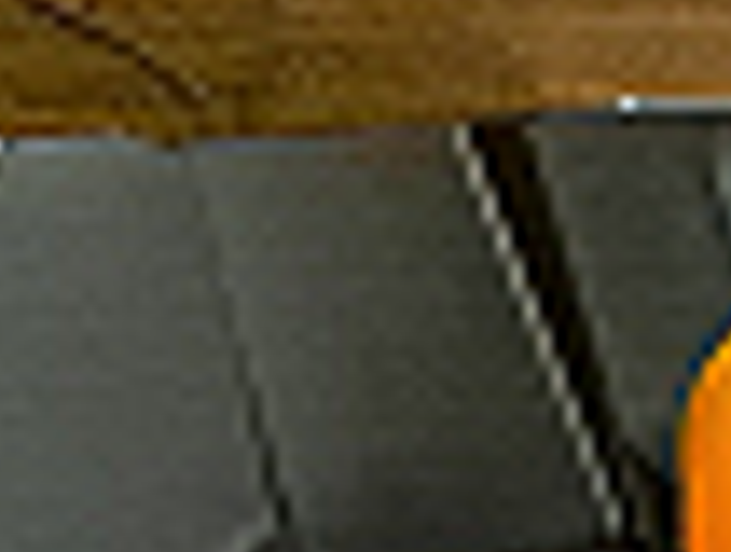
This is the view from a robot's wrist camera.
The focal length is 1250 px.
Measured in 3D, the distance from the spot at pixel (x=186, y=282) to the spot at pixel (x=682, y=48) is 0.524 m.
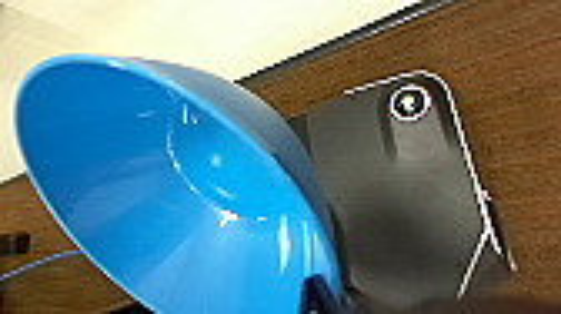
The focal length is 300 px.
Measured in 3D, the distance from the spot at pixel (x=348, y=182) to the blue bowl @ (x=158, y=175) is 0.342 m.
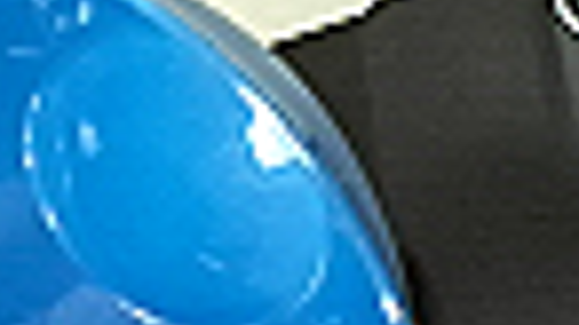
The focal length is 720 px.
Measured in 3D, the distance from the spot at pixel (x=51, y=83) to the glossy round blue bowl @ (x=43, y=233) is 0.045 m.
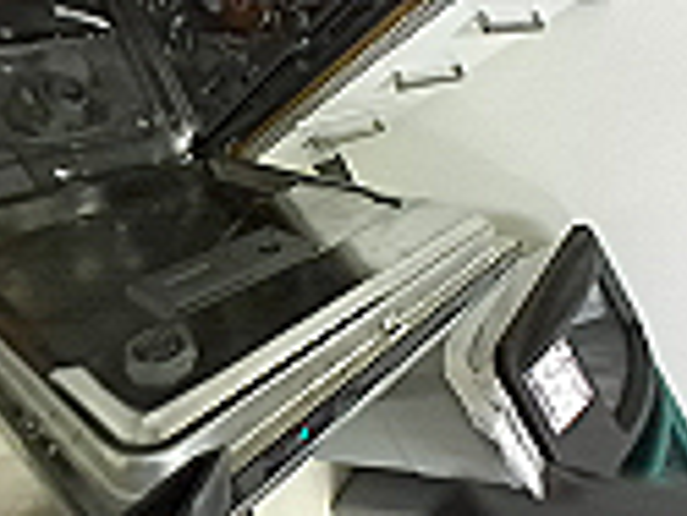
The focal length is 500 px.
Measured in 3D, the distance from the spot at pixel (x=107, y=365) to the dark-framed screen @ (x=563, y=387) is 0.659 m.
